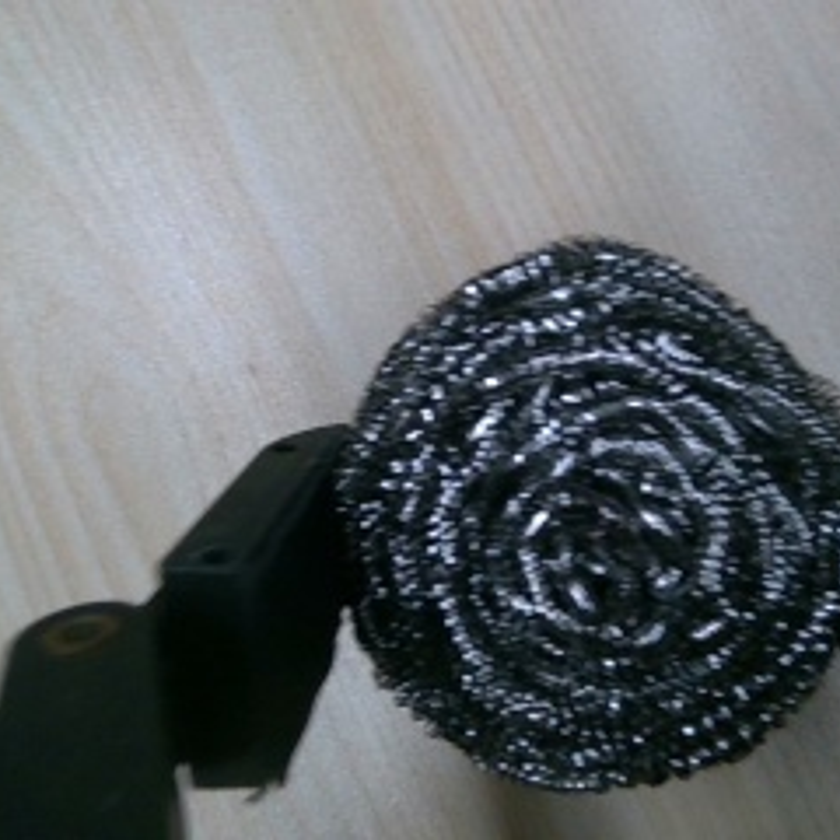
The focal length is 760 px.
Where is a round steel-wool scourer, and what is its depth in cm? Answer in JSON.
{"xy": [607, 488], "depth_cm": 6.3}
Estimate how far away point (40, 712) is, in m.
0.05
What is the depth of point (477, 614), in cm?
6.5
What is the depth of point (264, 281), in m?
0.12
